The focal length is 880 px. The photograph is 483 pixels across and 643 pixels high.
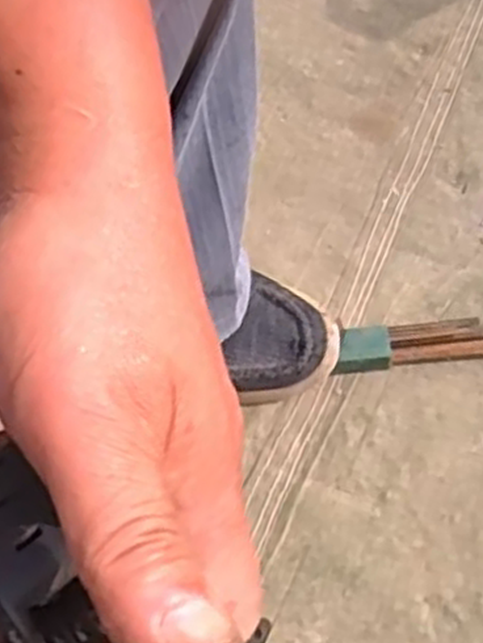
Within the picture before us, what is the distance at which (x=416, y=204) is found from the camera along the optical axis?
710mm

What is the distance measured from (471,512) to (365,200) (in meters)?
0.261

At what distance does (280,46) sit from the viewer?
77.8 cm

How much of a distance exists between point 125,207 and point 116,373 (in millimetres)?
42

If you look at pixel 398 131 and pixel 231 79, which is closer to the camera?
pixel 231 79

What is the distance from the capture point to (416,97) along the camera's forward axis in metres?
0.738

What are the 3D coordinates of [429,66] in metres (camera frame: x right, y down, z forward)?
(0.165, -0.224, 0.749)

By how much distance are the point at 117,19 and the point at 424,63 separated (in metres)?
0.582

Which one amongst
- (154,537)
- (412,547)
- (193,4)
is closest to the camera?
(154,537)

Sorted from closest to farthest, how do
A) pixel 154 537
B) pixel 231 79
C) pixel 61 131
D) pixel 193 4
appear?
1. pixel 154 537
2. pixel 61 131
3. pixel 193 4
4. pixel 231 79

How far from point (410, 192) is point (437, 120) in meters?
0.074

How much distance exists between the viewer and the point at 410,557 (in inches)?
24.38

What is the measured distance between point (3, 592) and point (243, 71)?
1.006 feet

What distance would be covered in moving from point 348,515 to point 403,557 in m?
0.048

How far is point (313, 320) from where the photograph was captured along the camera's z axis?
0.643m

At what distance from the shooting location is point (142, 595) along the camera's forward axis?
180 mm

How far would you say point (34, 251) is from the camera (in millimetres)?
201

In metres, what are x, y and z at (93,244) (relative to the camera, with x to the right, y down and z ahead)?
(-0.033, -0.018, 0.203)

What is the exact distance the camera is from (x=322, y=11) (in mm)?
788

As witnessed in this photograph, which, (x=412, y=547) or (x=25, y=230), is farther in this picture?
(x=412, y=547)

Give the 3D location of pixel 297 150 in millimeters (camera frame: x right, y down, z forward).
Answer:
(48, -146, 741)

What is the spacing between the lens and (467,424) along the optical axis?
0.647 m

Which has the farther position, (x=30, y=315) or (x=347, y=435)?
(x=347, y=435)
